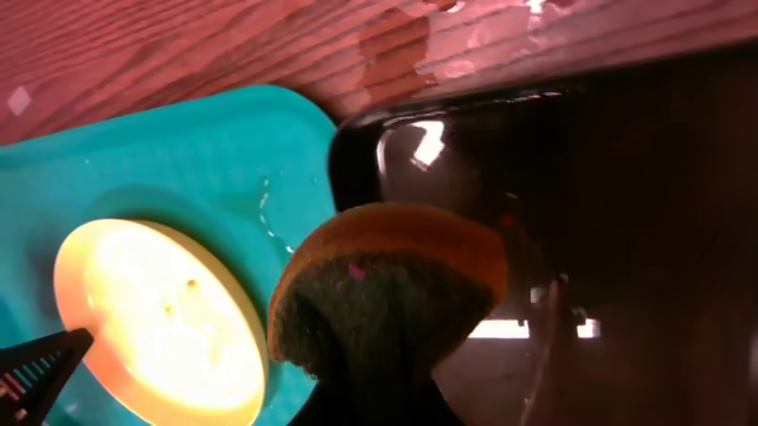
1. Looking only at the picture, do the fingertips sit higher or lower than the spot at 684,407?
higher
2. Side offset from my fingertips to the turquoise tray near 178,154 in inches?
left 5
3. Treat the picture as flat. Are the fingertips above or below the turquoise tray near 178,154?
below
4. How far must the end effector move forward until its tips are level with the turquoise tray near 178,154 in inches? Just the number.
6
